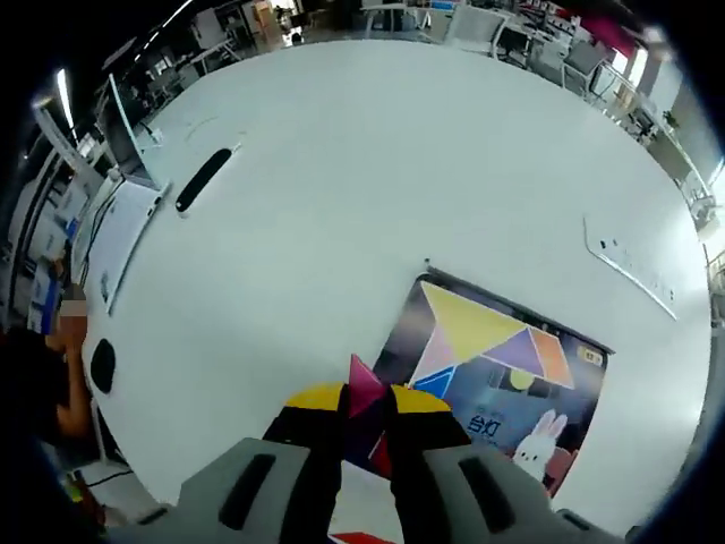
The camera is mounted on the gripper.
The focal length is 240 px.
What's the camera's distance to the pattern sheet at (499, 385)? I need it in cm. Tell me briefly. From the viewpoint of this photo, the pattern sheet at (499, 385) is 13.2 centimetres away.
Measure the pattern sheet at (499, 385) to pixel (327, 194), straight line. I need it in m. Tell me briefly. distance from the pattern sheet at (499, 385) to pixel (327, 194) is roughly 0.224 metres
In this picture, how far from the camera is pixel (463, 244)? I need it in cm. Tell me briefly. The estimated depth of pixel (463, 244) from the camera is 19.4 centimetres.
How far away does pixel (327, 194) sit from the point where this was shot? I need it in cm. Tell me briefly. From the viewpoint of this photo, pixel (327, 194) is 22.9 centimetres away.
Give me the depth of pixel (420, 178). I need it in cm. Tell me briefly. In camera coordinates, pixel (420, 178) has a depth of 22.4 centimetres.
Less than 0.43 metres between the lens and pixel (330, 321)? Yes
